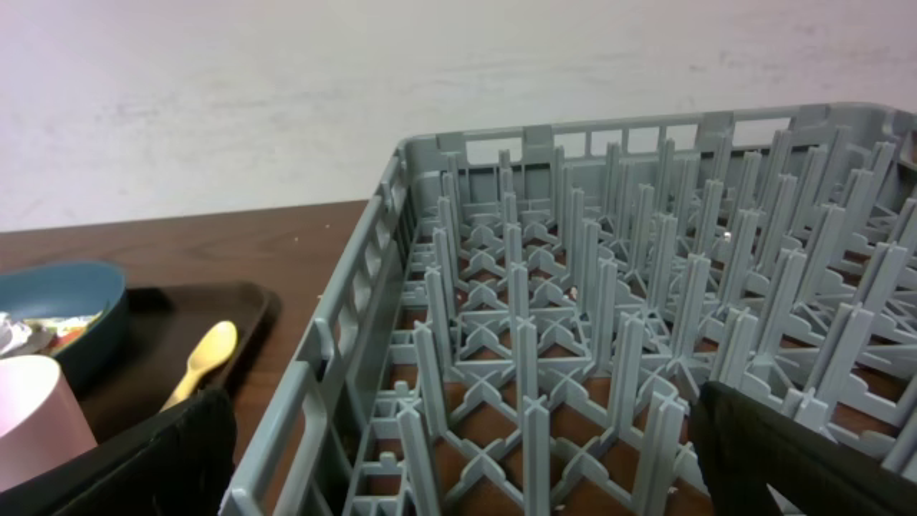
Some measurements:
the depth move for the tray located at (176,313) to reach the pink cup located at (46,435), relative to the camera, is closer
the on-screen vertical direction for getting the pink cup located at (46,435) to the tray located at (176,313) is up
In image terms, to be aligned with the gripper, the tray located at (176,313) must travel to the right.
